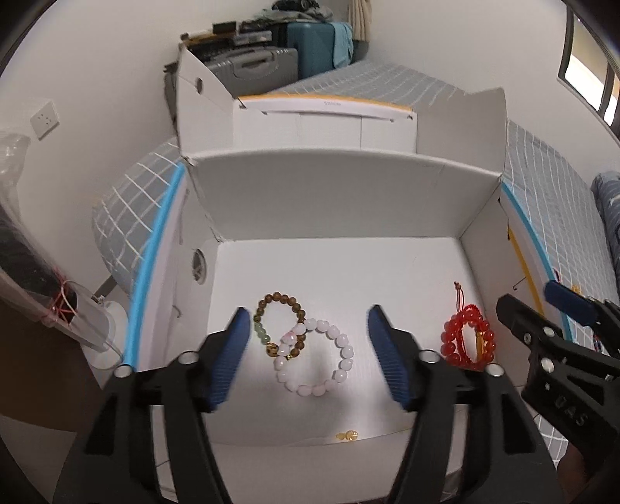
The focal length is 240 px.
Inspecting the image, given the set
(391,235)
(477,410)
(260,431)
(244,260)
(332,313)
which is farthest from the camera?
(391,235)

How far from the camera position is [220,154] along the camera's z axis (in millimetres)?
174

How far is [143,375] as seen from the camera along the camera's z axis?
65 millimetres

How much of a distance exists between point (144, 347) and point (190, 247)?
105 mm

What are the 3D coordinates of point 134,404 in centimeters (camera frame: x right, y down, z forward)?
(-5.6, 4.8, 4.9)

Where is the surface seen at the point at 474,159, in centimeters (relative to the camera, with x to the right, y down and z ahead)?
(22.3, -12.9, 24.5)

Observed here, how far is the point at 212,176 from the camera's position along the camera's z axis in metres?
0.190

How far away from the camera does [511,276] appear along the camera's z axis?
7.62 inches

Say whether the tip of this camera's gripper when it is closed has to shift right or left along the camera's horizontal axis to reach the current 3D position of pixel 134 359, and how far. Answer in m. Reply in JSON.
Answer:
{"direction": "left", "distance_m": 0.093}

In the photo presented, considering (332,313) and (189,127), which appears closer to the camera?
(189,127)

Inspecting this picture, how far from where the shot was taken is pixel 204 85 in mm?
200

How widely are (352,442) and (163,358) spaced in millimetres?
174

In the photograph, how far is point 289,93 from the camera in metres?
0.590

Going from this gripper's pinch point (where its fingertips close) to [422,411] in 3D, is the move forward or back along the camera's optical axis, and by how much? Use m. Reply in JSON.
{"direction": "back", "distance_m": 0.081}

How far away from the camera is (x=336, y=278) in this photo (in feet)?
0.831

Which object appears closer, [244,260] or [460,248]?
[244,260]

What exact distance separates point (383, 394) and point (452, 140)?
356mm

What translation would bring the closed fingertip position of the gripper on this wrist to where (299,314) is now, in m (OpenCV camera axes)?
(-0.008, 0.022, 0.094)

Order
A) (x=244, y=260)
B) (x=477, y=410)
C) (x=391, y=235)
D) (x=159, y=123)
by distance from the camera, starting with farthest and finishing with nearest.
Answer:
(x=159, y=123) > (x=391, y=235) > (x=244, y=260) > (x=477, y=410)

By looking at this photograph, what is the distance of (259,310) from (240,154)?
5.69 inches

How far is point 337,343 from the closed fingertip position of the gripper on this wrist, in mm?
101

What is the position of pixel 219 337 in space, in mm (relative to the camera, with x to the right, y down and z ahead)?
(-35, 32, 86)

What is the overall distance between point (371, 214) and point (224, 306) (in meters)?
0.183

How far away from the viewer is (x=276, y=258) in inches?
10.34

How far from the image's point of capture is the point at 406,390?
0.062 m

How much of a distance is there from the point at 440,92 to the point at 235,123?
0.909 meters

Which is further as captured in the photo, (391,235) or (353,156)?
(391,235)
